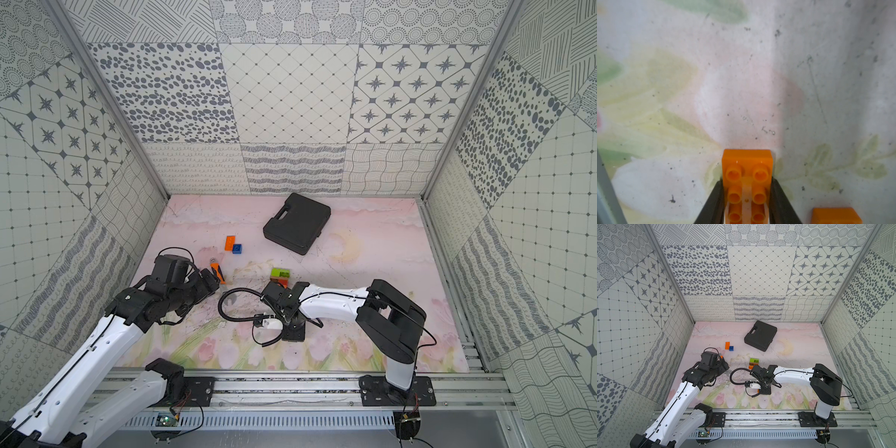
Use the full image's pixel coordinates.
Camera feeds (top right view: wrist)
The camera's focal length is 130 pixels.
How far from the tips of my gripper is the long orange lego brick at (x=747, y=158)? Measured from the fingertips, the long orange lego brick at (x=747, y=158) is 2.8 cm away.
